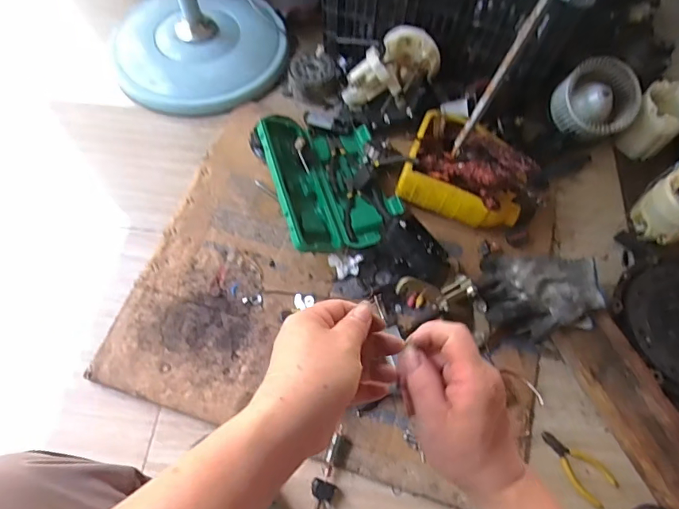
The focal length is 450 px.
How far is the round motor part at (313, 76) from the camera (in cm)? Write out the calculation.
Edges: (313, 53), (313, 104)
Physical size ~ 11.2 cm
Size in the image = 104 - 53 = 51 px
Distance = focal length * physical size / size in the image = 450 * 11.2 / 51 = 98.8 cm
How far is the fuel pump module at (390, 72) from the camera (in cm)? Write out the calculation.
Edges: (350, 107), (431, 37)
Physical size ~ 21.4 cm
Size in the image = sqrt((431 - 350)**2 + (107 - 37)**2) = 107 px
Distance = focal length * physical size / size in the image = 450 * 21.4 / 107 = 90.0 cm
